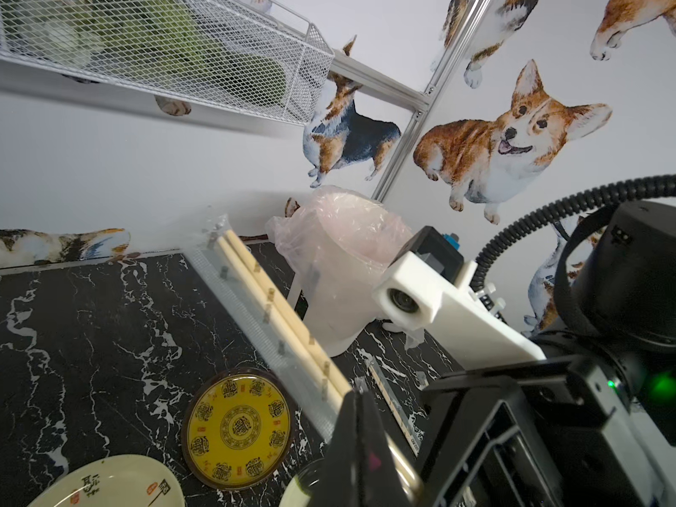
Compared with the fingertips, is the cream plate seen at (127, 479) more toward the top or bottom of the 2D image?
bottom

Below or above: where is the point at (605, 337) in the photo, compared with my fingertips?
above

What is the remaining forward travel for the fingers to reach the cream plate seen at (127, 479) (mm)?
108 mm

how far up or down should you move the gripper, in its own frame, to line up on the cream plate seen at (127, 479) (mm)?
down 266 mm

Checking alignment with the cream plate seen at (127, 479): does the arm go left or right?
left

